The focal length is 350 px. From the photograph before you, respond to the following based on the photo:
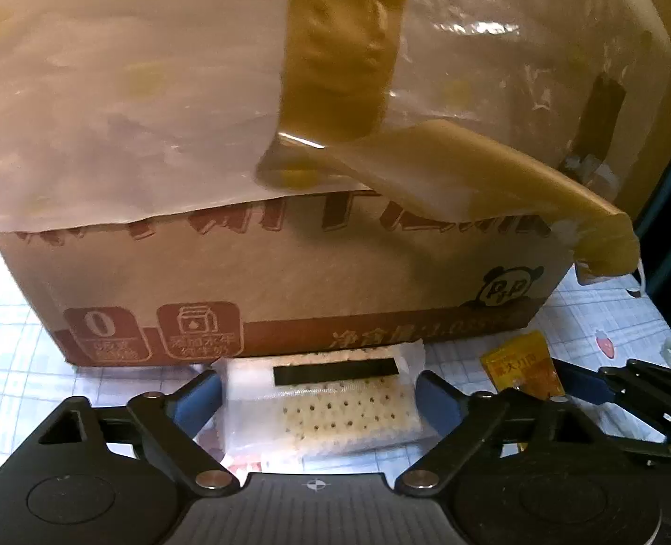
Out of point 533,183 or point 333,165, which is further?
point 333,165

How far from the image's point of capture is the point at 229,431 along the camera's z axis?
0.128m

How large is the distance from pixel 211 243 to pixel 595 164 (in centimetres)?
16.1

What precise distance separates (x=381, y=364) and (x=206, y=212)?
10.7 cm

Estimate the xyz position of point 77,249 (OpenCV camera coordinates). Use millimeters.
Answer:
(-86, -9, 95)

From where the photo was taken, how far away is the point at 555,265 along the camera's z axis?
0.565ft

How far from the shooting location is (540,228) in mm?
145

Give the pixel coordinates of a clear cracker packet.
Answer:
(330, 403)

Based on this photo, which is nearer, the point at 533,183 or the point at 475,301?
the point at 533,183

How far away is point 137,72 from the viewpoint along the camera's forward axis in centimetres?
6.4

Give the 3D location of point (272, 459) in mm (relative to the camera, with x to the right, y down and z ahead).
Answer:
(-27, 82, 137)

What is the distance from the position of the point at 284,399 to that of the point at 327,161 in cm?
9.9

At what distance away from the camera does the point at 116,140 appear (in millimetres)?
75

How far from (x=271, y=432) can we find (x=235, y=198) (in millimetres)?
93

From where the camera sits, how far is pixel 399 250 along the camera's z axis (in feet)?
0.439

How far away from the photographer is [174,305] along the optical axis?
0.414 ft

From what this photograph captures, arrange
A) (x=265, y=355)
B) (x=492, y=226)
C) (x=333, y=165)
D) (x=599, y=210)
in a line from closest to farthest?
(x=599, y=210) < (x=333, y=165) < (x=492, y=226) < (x=265, y=355)

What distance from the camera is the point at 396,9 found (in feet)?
0.221
